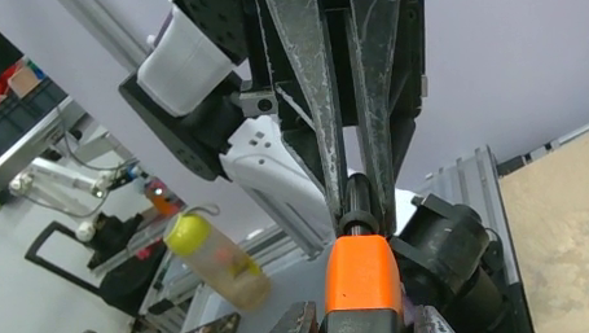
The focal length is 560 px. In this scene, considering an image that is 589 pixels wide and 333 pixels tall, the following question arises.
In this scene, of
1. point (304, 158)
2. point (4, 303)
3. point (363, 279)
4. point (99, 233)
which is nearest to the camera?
point (363, 279)

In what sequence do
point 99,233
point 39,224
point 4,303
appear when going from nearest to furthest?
point 99,233 → point 4,303 → point 39,224

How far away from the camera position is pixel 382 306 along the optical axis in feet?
0.394

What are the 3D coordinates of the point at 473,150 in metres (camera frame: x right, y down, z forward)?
(0.252, -0.022, 0.770)

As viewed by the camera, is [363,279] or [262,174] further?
[262,174]

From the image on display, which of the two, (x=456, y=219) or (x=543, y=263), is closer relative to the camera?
(x=456, y=219)

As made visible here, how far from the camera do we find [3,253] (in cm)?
276.5

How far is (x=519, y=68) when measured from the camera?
69.3 cm

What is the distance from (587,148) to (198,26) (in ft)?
1.606

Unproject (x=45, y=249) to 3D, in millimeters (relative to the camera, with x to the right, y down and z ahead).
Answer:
(-885, 306, 2148)

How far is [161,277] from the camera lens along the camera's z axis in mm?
1341

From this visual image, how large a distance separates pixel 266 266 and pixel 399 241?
0.492 meters

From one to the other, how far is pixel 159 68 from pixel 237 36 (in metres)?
0.164

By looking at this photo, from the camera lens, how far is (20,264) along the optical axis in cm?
278.1

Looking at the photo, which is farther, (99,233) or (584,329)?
(99,233)

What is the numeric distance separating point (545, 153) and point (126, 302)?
166.6 centimetres

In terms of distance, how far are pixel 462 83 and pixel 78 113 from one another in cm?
87.5

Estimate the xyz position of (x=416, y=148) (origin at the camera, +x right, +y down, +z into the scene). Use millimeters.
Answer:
(173, -25, 785)

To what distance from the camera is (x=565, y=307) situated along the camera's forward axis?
0.492m

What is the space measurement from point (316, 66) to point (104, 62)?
0.808m

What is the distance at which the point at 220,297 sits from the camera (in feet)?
3.120

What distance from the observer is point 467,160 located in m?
0.769

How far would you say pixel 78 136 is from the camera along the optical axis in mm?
1305
